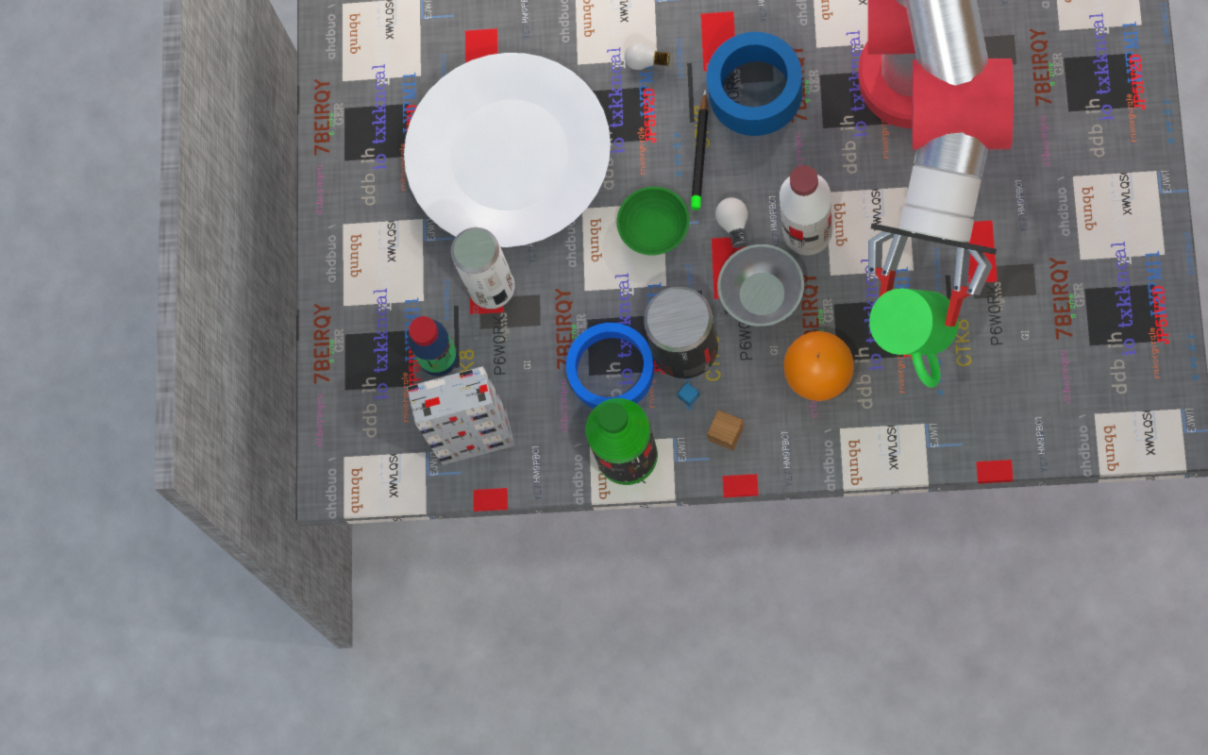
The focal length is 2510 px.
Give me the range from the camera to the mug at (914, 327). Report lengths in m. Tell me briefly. I'd say 2.60m.
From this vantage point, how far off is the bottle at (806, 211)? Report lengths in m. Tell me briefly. Close to 2.69m.
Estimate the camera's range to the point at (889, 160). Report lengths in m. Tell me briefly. The camera is 2.83m from the point at (889, 160).
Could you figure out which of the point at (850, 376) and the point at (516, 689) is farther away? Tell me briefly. The point at (516, 689) is further.
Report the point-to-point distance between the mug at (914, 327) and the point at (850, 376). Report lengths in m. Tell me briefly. Around 0.14m.
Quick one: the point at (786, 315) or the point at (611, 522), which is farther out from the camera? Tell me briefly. Looks like the point at (611, 522).
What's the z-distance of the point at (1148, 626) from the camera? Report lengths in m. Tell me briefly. About 3.38m from the camera.
